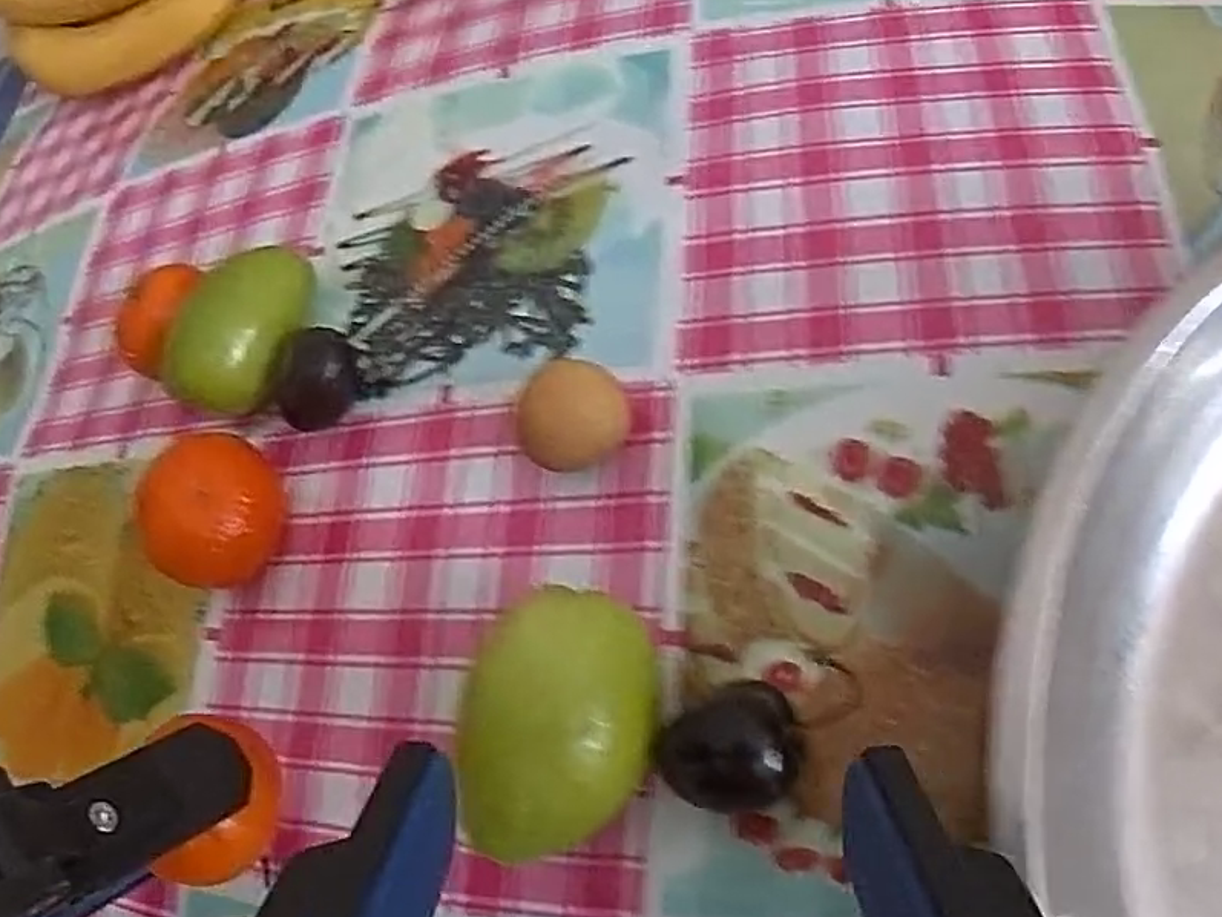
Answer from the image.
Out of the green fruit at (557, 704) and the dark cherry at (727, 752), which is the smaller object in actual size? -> the dark cherry
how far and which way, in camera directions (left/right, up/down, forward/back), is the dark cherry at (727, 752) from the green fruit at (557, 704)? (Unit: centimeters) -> 3.0 cm right / 0.9 cm down / 0.0 cm back
